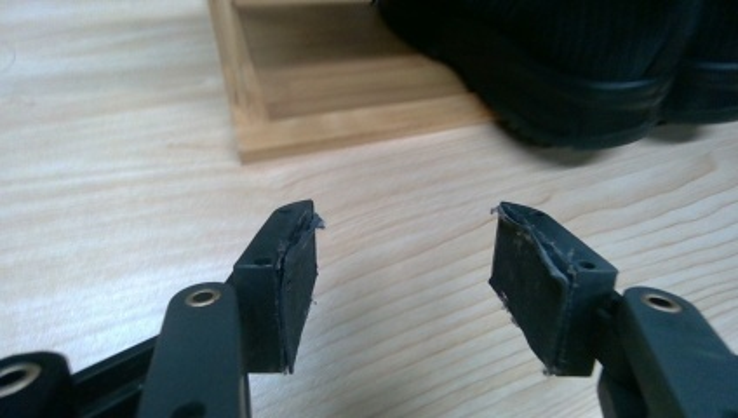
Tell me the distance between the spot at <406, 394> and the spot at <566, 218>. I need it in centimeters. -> Straight line: 12.9 centimeters.
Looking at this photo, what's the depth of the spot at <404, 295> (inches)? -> Approximately 6.6 inches.
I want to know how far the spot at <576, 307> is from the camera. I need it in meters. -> I'd estimate 0.072 meters.
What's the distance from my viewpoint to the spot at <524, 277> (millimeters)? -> 87 millimeters from the camera.
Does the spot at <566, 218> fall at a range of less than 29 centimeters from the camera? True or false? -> True.
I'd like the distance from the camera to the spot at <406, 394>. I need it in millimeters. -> It's about 142 millimeters away.
